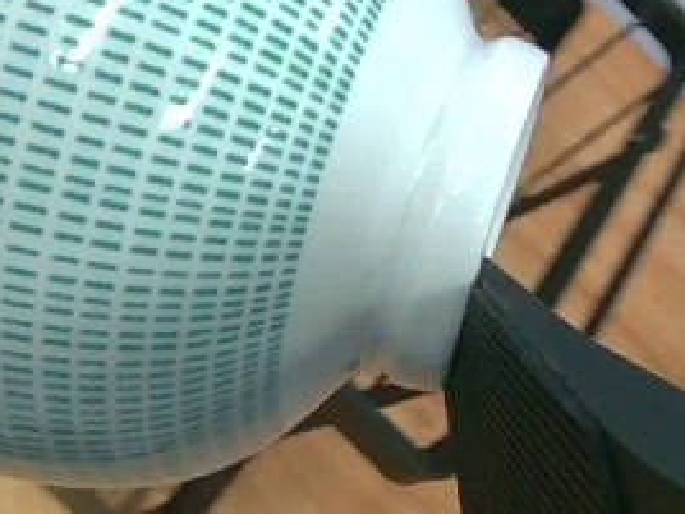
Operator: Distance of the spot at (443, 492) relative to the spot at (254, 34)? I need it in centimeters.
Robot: Around 50.9 cm, point to point.
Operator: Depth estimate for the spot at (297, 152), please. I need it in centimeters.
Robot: Depth: 11.5 cm.
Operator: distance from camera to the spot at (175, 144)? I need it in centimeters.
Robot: About 10.8 cm from the camera.
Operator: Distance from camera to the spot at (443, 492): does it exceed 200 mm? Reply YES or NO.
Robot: YES.
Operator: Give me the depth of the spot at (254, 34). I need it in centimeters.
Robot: Estimated at 11.1 cm.
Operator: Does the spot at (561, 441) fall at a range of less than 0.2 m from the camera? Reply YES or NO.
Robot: YES.
